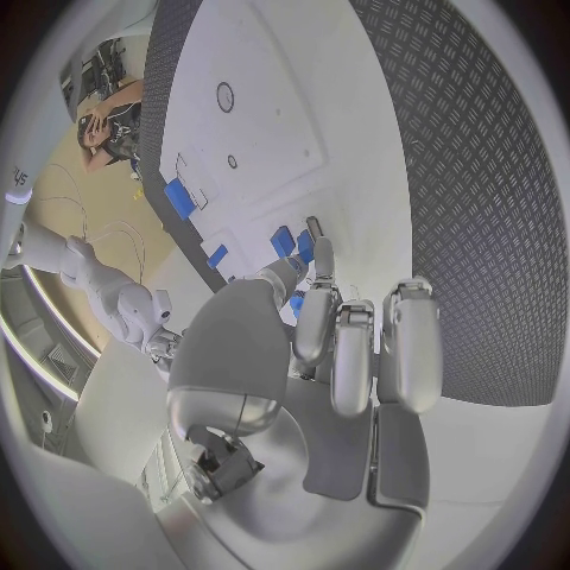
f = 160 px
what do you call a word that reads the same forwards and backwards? A word that reads the same both ways is called a palindrome.
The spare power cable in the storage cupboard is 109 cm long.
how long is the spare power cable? The spare power cable is 109 cm long.
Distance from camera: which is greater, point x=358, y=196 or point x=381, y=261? point x=381, y=261
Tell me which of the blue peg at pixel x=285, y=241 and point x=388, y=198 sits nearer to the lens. point x=388, y=198
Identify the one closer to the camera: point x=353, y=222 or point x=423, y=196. point x=423, y=196
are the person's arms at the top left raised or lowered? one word Raised
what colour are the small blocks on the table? The small blocks are blue.
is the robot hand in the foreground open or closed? Partly open, fingers curled
